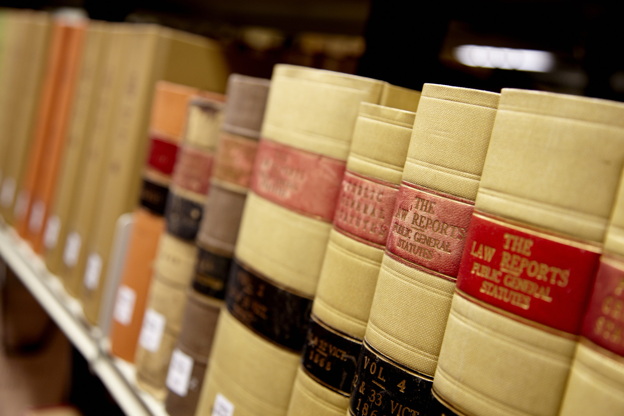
### From the image, estimate how long the book spine near (150,209) really is. I need it in cm.
Roughly 22.2 cm

### How far off is the tan cloth book spine near (133,129) from whoever took this picture, in cm?
Roughly 61.5 cm

### The beige book spine near (95,159) and the law book near (180,229): which of them is farther from the lens?
The beige book spine

### Which has the larger distance to the camera, the book spine near (150,209) or the orange book spine near (55,136)?
The orange book spine

### The orange book spine near (55,136) length, in cm?
Roughly 24.4 cm

### What's the range from the camera to the red leather spine label near (528,271), in cm?
Roughly 33.8 cm

